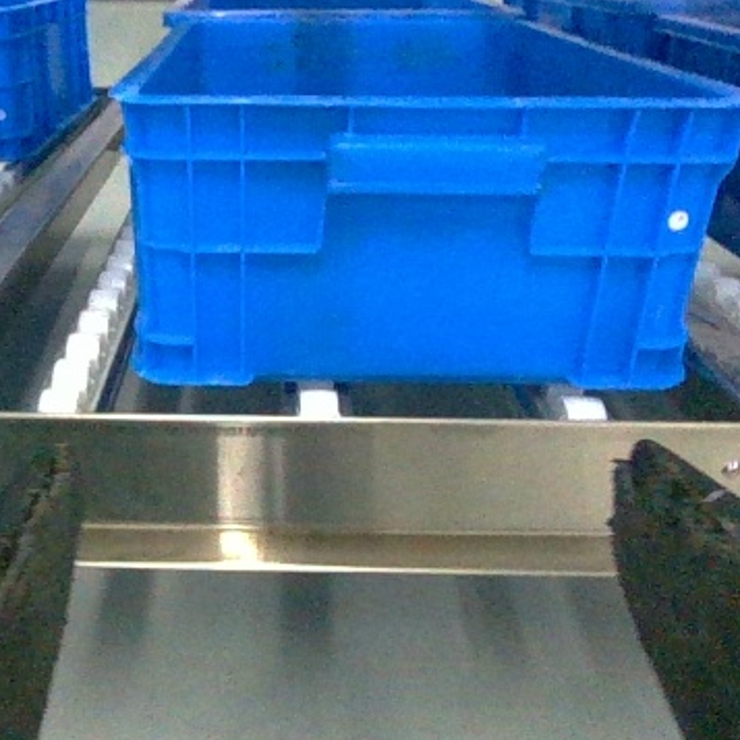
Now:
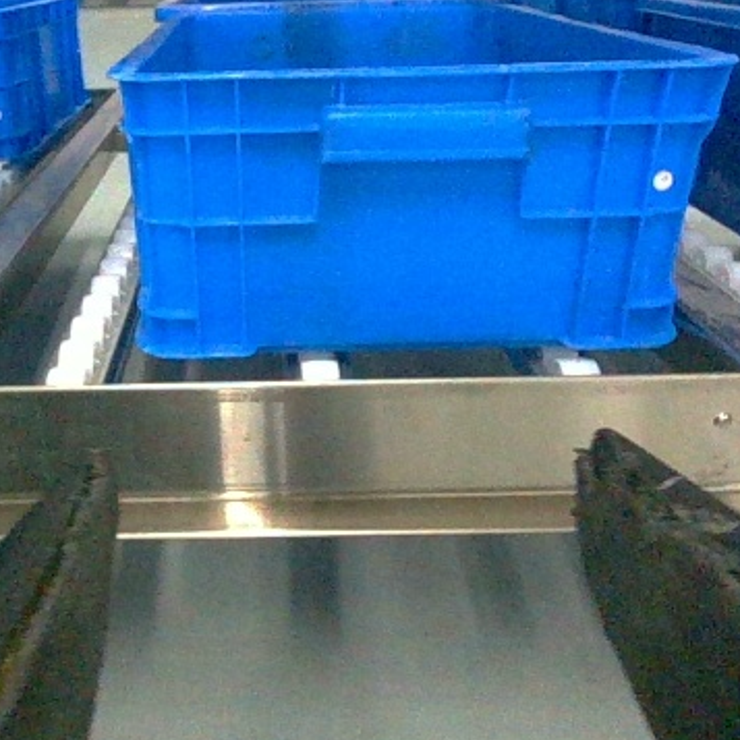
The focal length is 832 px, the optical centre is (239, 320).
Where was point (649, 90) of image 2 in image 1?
[668, 128]
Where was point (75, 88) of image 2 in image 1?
[82, 85]
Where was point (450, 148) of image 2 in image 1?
[461, 182]
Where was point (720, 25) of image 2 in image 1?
[739, 52]
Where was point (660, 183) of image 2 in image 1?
[675, 223]
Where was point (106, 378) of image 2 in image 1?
[101, 398]
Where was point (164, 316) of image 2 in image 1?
[161, 341]
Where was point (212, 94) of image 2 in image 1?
[217, 118]
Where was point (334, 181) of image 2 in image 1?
[340, 210]
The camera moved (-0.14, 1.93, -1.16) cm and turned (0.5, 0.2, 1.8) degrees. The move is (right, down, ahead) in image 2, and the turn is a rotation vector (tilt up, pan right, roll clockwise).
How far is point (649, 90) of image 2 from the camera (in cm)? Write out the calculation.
In image 1: (668, 128)
Lens distortion: small
With the camera's turn undone = (668, 128) rotated by (-0.5, -0.2, -1.8) degrees = (657, 123)
Shift in y = 123 − 90 = 33 px
Pixels from centre = 123 − 320 = -197 px
Depth = (focal length × move down − pixels from centre × move ahead) ÷ shift = (832 × 1.93 − (-197) × (-1.16)) ÷ 33 = (1605.76 − 228.52) ÷ 33 = 1377.24 ÷ 33 = 41.7 cm
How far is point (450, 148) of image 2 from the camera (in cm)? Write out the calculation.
In image 1: (461, 182)
Lens distortion: small
With the camera's turn undone = (461, 182) rotated by (-0.5, -0.2, -1.8) degrees = (453, 183)
Shift in y = 183 − 148 = 35 px
Pixels from centre = 183 − 320 = -137 px
Depth = (focal length × move down − pixels from centre × move ahead) ÷ shift = (832 × 1.93 − (-137) × (-1.16)) ÷ 35 = (1605.76 − 158.92) ÷ 35 = 1446.84 ÷ 35 = 41.3 cm
